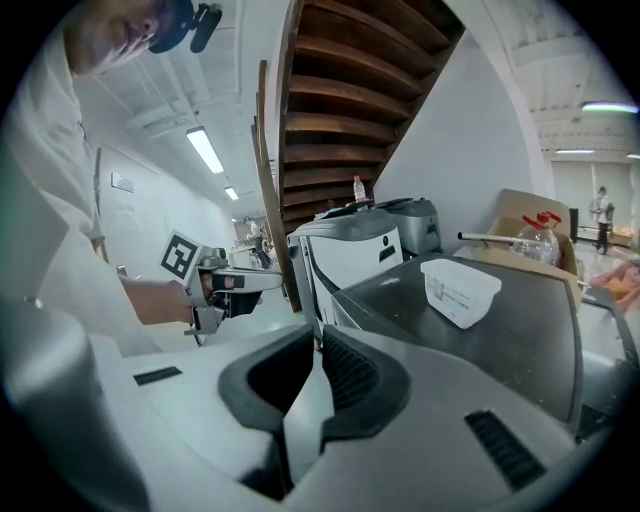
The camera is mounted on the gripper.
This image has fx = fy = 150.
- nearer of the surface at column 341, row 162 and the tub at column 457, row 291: The tub at column 457, row 291.
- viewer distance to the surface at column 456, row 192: 1008 mm.
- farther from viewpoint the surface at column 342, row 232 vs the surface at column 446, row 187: The surface at column 446, row 187.
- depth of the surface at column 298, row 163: 1242 mm.
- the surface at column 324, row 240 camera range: 721 mm.
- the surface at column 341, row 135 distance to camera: 1115 mm.
